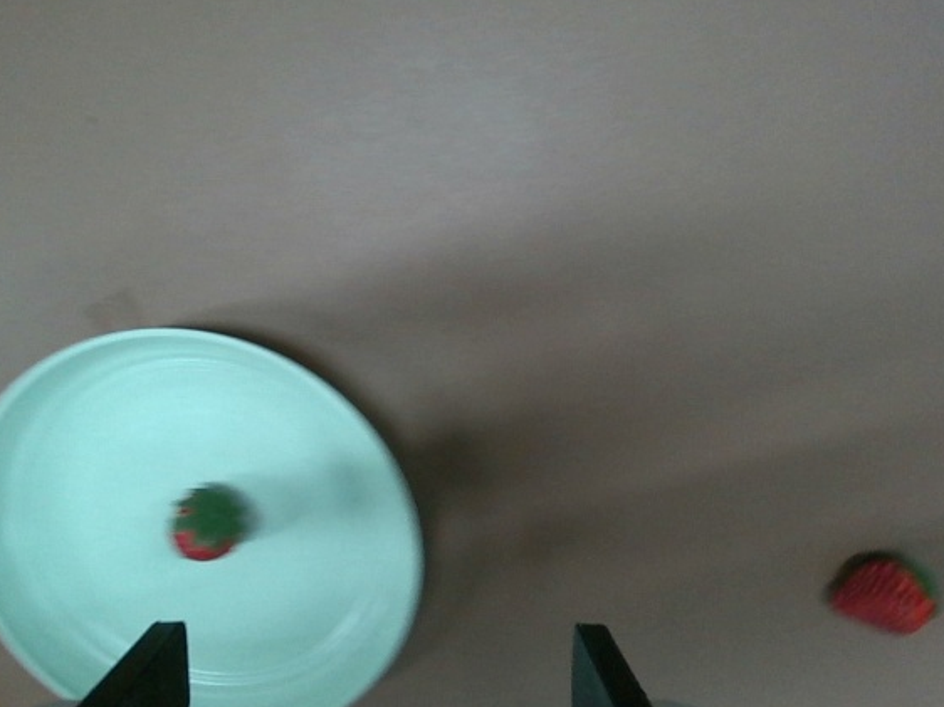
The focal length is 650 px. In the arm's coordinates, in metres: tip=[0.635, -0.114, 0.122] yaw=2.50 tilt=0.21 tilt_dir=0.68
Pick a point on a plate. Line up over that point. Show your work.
Plate: at (32, 425)
Where the gripper would land: (414, 452)
Gap right in the picture ≈ -0.162 m
Gap up in the picture ≈ 0.018 m
Picture right, in the arm's axes = (cos(yaw), sin(yaw)) = (cos(2.50), sin(2.50)) = (-0.801, 0.598)
Picture up, in the arm's axes = (-sin(yaw), cos(yaw)) = (-0.598, -0.801)
Move = gap right * picture right + gap up * picture up = -0.162 * (-0.801, 0.598) + 0.018 * (-0.598, -0.801) = (0.119, -0.111) m
New position = tip + move = (0.635, -0.114) + (0.119, -0.111) = (0.754, -0.225) m
Length of the move = sqrt(0.119^2 + (-0.111)^2) = 0.163 m
Already lined up (within 0.02 m)? 0.163 >= 0.02, so no
